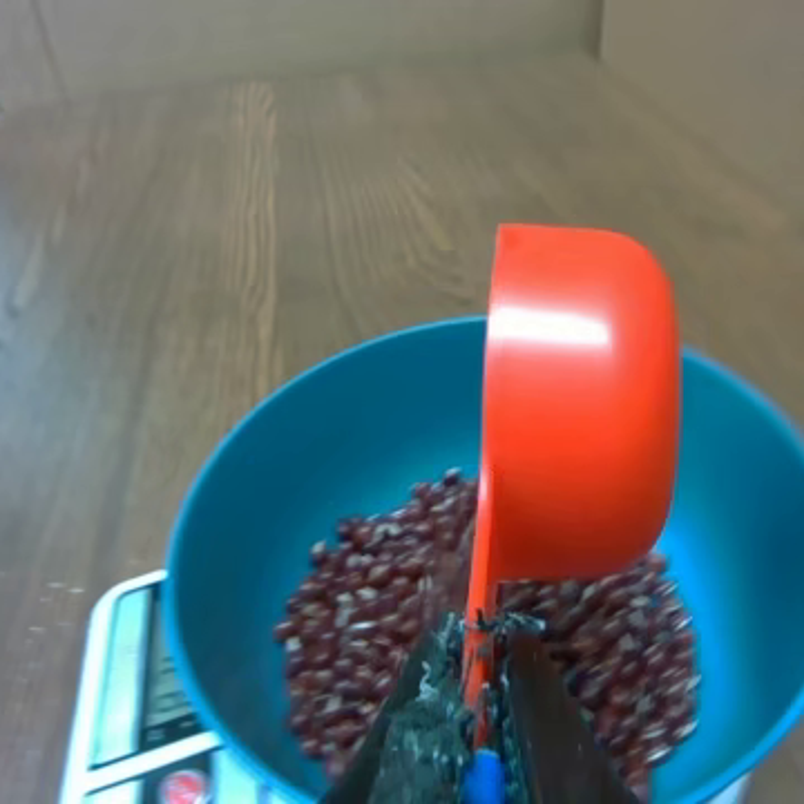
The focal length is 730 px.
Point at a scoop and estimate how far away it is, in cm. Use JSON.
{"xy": [581, 331], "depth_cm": 10.3}
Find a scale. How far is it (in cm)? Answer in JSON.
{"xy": [150, 758], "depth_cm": 22.3}
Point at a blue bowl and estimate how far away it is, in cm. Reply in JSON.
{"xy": [367, 425], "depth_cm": 24.8}
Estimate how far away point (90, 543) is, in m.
0.311
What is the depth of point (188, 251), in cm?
51.6
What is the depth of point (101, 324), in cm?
44.6
